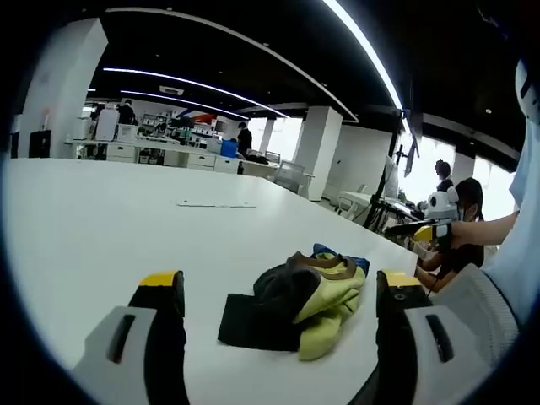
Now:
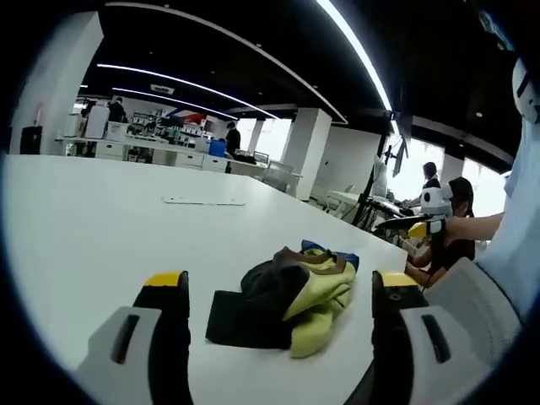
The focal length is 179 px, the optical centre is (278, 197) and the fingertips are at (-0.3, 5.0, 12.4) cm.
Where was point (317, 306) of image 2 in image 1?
[326, 311]
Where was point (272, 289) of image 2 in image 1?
[283, 293]
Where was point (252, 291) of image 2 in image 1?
[265, 294]
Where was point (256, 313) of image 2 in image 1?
[268, 316]
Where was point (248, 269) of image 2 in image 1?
[261, 273]
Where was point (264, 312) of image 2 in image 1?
[276, 315]
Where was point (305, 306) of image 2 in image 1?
[314, 311]
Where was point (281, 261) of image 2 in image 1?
[293, 266]
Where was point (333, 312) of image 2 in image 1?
[342, 317]
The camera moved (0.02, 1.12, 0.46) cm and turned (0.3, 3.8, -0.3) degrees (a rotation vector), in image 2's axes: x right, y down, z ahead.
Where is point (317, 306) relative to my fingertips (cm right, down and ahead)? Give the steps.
Same point in image 1: (326, 311)
Lens distortion: too large to triangulate
Estimated depth ≈ 18.8 cm
Right of the camera ≈ 4.9 cm
Down from the camera ≈ 13.6 cm
From the fingertips = (right, down, depth) - fingertips = (4.9, 13.6, 18.8) - (-0.3, 5.0, 12.4) = (5.2, 8.6, 6.4) cm
If I closed now, would that point be between the fingertips? no
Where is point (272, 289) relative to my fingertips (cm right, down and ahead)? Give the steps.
Same point in image 1: (283, 293)
Lens distortion: small
With the camera's turn undone = (283, 293) rotated by (-0.3, -3.8, 0.3) degrees = (271, 294)
Parallax in y = 294 - 289 = 5 px, too small to triangulate
Estimated depth ≈ 18.3 cm
Right of the camera ≈ -0.7 cm
Down from the camera ≈ 10.4 cm
From the fingertips = (right, down, depth) - fingertips = (-0.7, 10.4, 18.3) - (-0.3, 5.0, 12.4) = (-0.4, 5.4, 5.9) cm
If I closed now, would that point be between the fingertips? no
